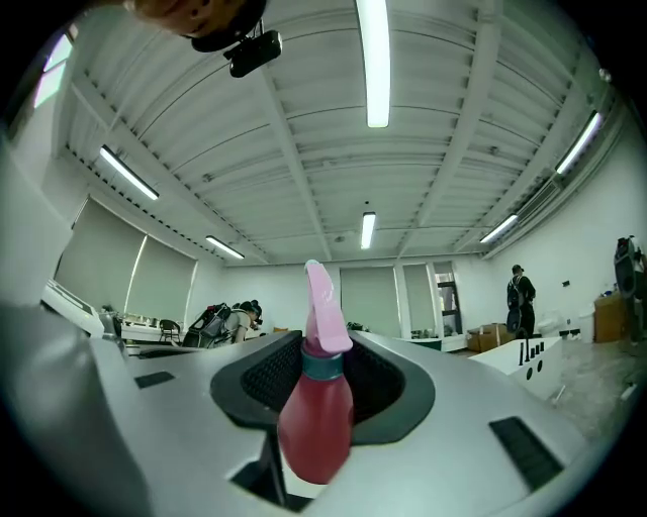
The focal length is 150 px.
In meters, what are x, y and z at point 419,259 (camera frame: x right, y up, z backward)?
(2.754, -0.051, -4.055)

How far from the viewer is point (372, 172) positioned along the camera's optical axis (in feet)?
5.984

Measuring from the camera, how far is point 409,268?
4053 millimetres

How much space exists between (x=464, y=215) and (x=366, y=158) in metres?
2.481

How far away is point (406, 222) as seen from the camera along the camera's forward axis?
2.826 meters

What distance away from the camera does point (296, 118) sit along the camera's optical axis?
1.206 metres

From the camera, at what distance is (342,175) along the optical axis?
74.72 inches

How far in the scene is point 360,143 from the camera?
1.470 metres

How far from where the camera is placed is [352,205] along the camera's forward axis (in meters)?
2.469

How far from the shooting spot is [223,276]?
4625 millimetres

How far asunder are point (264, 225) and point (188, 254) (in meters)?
2.821

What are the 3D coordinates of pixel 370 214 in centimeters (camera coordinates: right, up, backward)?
(67.2, 62.8, -214.9)

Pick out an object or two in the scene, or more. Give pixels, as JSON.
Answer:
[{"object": "bottle", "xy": [314, 429]}]

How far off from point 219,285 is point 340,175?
501.1 cm

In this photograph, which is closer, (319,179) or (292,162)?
(292,162)

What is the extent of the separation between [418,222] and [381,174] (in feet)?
4.517

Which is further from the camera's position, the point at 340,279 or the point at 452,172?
the point at 340,279

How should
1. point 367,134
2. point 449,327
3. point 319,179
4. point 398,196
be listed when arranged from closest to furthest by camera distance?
point 367,134, point 319,179, point 398,196, point 449,327
